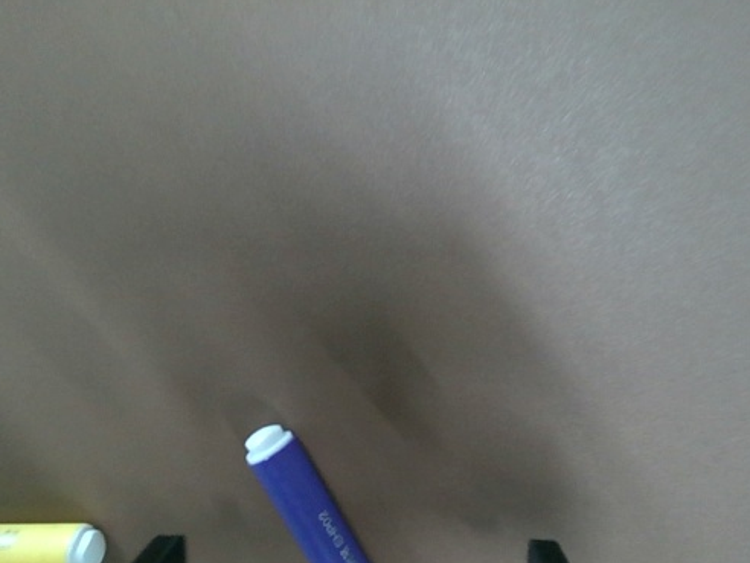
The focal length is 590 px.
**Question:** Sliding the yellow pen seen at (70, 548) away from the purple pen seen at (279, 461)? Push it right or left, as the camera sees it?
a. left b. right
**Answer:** a

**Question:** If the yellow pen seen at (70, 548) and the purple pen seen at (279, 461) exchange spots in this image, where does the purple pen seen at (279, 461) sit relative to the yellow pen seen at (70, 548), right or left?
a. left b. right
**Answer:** a

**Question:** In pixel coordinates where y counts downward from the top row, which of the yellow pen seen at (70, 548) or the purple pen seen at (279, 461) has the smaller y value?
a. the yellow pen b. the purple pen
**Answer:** b

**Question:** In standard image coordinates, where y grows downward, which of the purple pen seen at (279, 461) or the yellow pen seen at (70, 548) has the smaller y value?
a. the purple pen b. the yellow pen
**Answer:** a

